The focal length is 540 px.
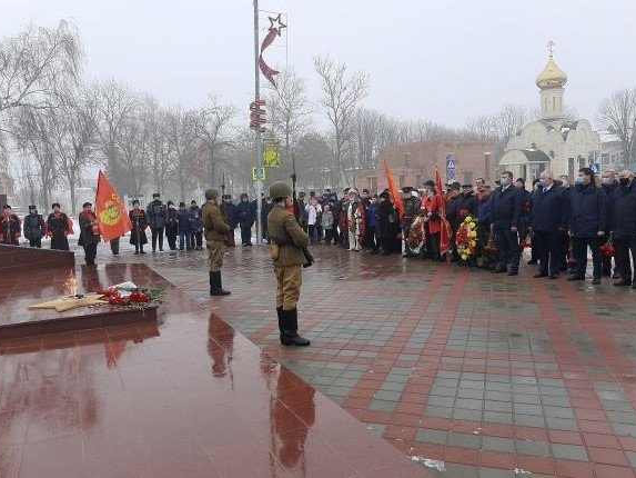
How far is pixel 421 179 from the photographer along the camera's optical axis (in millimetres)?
60512

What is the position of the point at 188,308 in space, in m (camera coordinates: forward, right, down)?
(7.52, -1.81, 0.97)

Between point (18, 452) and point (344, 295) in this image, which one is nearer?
point (18, 452)

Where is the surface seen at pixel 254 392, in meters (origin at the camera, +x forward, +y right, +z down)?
(4.38, -0.51, 1.25)

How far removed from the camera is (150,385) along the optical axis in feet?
14.8

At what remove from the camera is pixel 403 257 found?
13713mm

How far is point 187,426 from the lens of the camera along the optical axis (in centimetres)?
370

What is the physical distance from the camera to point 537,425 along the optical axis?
3.88m

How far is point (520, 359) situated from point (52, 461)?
13.7 feet

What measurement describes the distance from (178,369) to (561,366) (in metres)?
3.58

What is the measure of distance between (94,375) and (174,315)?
91.2 inches

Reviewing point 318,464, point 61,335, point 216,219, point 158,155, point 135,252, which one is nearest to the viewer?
point 318,464

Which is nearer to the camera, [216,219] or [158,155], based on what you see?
[216,219]

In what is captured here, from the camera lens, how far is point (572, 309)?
732cm

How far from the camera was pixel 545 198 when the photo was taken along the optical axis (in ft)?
31.7

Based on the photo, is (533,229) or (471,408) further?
(533,229)

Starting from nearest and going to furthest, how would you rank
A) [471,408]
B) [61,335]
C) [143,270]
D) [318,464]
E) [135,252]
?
1. [318,464]
2. [471,408]
3. [61,335]
4. [143,270]
5. [135,252]

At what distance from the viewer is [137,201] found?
1710 centimetres

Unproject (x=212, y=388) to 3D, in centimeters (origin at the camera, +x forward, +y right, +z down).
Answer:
(444, -87, 123)

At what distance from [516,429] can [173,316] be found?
462 cm

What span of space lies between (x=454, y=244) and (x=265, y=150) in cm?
1026

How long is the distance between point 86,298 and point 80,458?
14.1 feet

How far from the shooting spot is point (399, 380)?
15.9 ft
